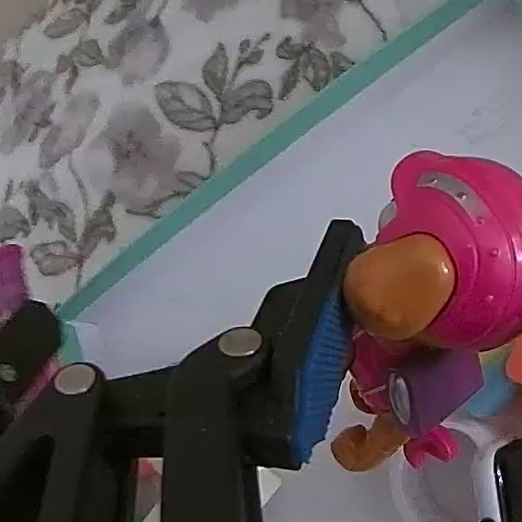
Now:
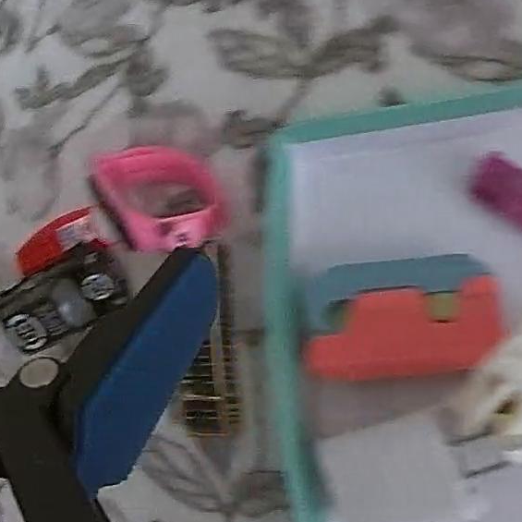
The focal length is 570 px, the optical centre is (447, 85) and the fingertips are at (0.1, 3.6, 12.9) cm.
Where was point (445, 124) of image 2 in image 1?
[149, 260]
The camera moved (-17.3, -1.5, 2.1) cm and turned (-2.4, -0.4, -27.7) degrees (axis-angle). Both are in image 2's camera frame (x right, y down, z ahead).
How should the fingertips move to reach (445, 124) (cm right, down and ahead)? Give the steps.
Same point in image 1: (149, 260)
Lens distortion: too large to triangulate
Depth ≈ 22.6 cm
Right of the camera = (x − centre x) × depth / focal length = (445 − 447) × 22.6 / 570 = -0.1 cm
Down from the camera = (y − centre y) × depth / focal length = (124 − 85) × 22.6 / 570 = 1.5 cm
Offset = (right, down, depth) − fingertips = (-0.1, 1.5, 22.6) − (0.1, 3.6, 12.9) = (-0.2, -2.1, 9.7) cm
Between the fingers? no
